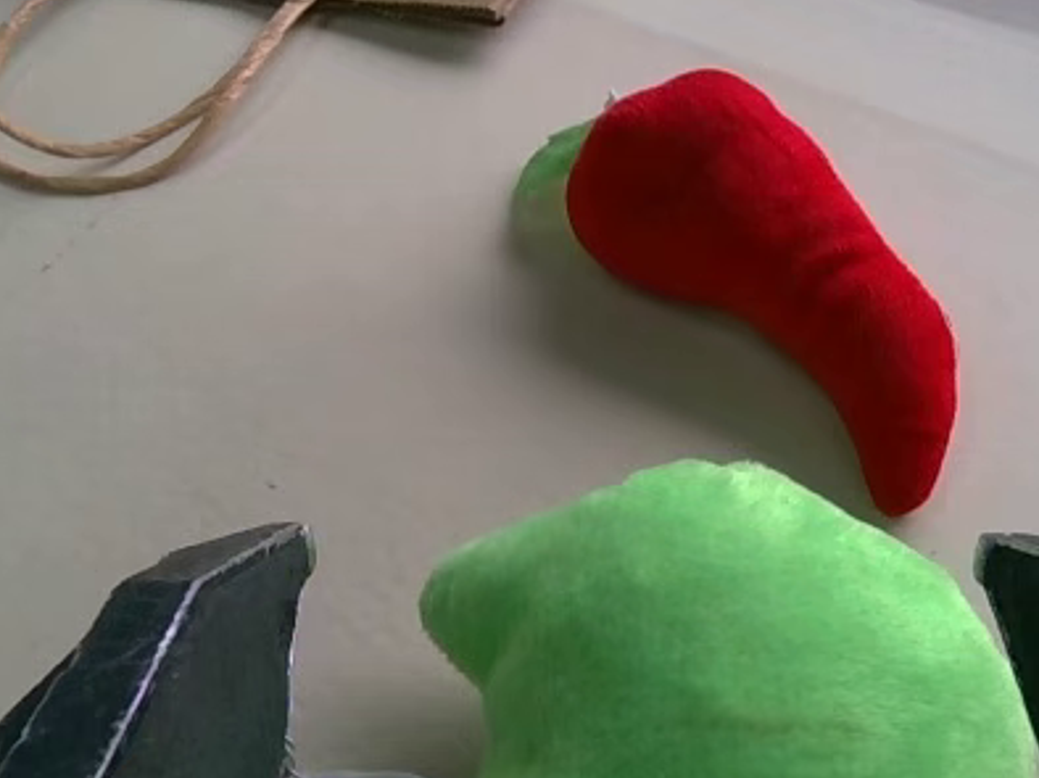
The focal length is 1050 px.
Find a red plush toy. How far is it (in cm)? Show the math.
Pixel: (705, 199)
Opposite edges: (606, 109), (950, 425)
Apparent size = √((950 − 606)² + (425 − 109)²) = 467 px
Real size ≈ 9.8 cm
Distance from the camera = focal length × real size ÷ apparent size = 1050 × 9.8 ÷ 467 = 22.0 cm
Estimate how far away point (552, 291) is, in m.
0.240
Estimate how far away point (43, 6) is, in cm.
31.2
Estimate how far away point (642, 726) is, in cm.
12.1
